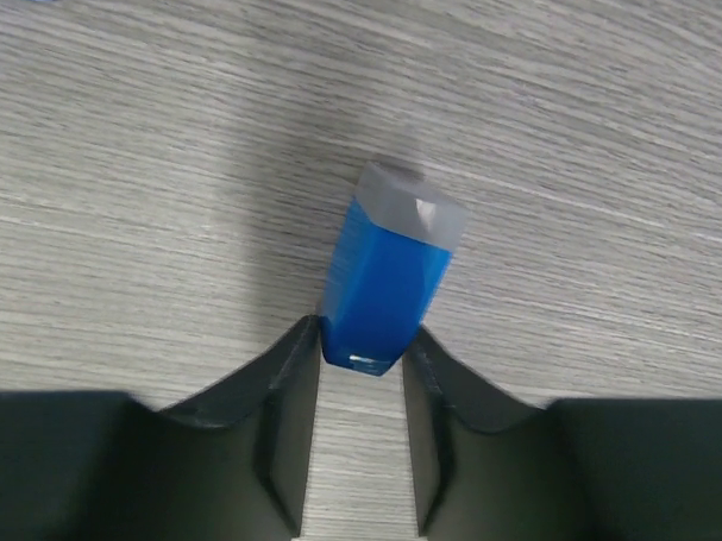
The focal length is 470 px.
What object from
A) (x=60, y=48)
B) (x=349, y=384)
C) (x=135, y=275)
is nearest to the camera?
(x=60, y=48)

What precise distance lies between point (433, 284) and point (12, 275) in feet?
0.41

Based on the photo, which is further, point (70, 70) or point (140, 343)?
point (140, 343)

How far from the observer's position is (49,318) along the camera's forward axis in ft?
0.47

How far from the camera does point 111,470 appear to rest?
0.04 metres

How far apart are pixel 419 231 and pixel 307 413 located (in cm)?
5.9

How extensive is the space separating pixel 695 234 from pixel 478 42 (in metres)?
0.11

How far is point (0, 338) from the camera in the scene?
144 mm

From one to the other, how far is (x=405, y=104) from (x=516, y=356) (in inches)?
3.88

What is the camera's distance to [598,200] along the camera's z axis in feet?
0.51

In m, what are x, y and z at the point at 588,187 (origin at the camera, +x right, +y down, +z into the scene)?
(0.076, -0.028, 0.154)

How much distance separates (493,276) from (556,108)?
5.7 cm

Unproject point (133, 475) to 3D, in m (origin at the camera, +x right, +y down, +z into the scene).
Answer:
(-0.020, 0.018, 0.042)

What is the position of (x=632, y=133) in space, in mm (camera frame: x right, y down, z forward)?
(89, -45, 150)

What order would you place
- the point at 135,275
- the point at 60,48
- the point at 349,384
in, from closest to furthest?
the point at 60,48
the point at 135,275
the point at 349,384

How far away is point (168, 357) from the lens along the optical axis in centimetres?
15.3

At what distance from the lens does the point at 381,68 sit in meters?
0.13

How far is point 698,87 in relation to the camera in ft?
0.48

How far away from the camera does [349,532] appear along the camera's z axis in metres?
0.19

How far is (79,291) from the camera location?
14.3 centimetres

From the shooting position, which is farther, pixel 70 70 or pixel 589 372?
pixel 589 372

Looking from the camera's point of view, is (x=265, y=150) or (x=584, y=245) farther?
(x=584, y=245)

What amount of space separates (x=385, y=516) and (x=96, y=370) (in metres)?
0.12
